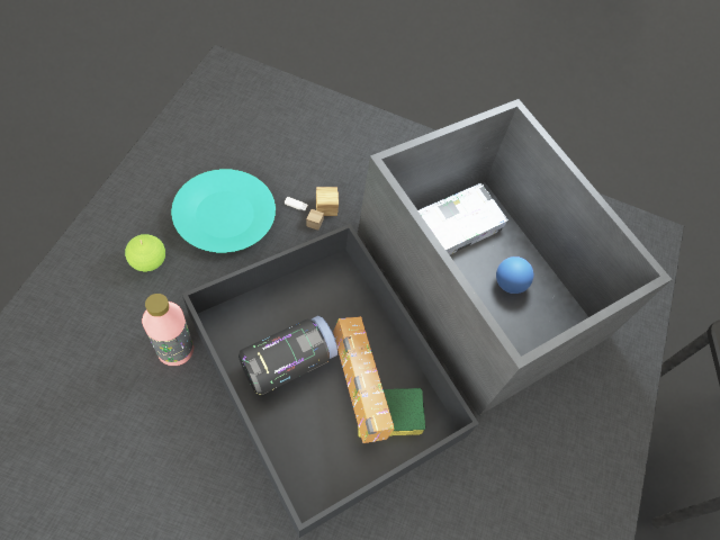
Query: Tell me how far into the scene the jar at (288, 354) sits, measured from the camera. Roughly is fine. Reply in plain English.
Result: Judging by eye, the jar at (288, 354) is 0.98 m from the camera.
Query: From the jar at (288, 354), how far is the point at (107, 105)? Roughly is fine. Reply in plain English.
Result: Straight-line distance, the jar at (288, 354) to the point at (107, 105): 1.63 m.
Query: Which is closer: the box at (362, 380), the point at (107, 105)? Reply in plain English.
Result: Of the point at (107, 105) and the box at (362, 380), the one nearer the lens is the box at (362, 380).
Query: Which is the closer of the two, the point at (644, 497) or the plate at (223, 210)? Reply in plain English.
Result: Comparing how far the point at (644, 497) and the plate at (223, 210) are from the camera, the nearer is the plate at (223, 210).
